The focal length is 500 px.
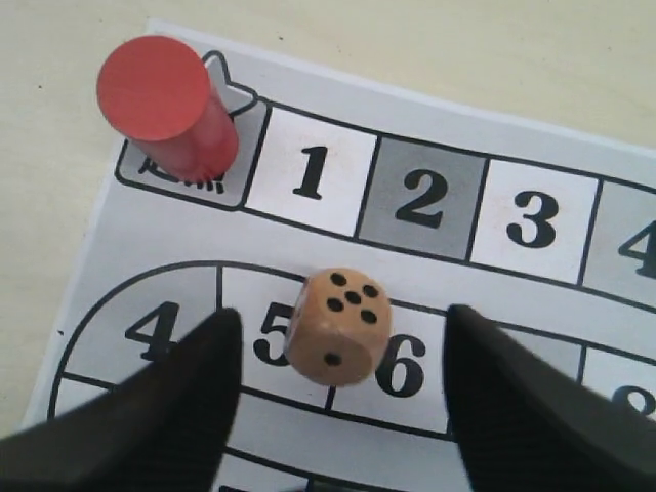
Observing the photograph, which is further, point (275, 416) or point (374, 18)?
point (374, 18)

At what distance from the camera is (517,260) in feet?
0.674

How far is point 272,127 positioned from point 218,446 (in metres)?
0.137

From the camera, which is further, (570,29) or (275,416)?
(570,29)

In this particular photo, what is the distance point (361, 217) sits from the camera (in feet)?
0.676

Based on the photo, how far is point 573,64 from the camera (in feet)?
0.719

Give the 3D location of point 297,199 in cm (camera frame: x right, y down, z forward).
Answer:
(-1.2, -1.1, 20.7)

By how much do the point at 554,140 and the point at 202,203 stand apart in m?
0.148

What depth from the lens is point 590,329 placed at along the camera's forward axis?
20.2 centimetres

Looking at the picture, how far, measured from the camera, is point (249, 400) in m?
0.194

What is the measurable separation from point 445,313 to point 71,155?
16.4 cm

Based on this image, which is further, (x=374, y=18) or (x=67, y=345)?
(x=374, y=18)

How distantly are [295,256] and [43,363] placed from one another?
0.104 meters

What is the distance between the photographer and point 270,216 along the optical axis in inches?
8.07

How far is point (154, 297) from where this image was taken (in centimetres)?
19.9

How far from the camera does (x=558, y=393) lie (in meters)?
0.078

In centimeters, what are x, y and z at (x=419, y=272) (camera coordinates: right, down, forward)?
(3.8, 1.9, 20.3)

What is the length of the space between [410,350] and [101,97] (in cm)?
14.1

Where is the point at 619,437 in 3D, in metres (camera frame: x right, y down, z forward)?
(0.037, 0.027, 0.064)

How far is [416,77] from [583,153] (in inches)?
3.01

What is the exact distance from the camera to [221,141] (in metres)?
0.183
